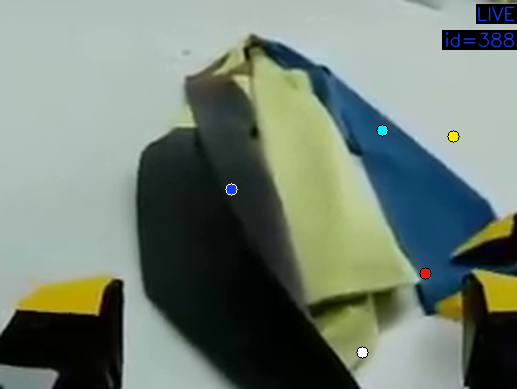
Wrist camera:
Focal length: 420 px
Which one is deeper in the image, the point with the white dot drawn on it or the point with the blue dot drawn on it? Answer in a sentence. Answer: Checking the point with the blue dot drawn on it against the point with the white dot drawn on it, the farther from the camera turns out to be the point with the blue dot drawn on it.
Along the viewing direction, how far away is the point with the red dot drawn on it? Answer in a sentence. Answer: The point with the red dot drawn on it has a depth from the camera of 10.2in.
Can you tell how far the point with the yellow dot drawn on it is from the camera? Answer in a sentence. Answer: The image puts the point with the yellow dot drawn on it at a depth of 16.1in.
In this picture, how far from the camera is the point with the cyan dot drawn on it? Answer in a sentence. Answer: The image puts the point with the cyan dot drawn on it at a depth of 15.6in.
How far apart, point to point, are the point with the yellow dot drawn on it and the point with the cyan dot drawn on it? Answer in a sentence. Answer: A string stretched from the point with the yellow dot drawn on it to the point with the cyan dot drawn on it would measure 3.4in.
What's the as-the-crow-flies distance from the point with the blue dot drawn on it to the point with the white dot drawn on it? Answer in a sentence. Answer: The distance separating the point with the blue dot drawn on it and the point with the white dot drawn on it is roughly 5.0in.
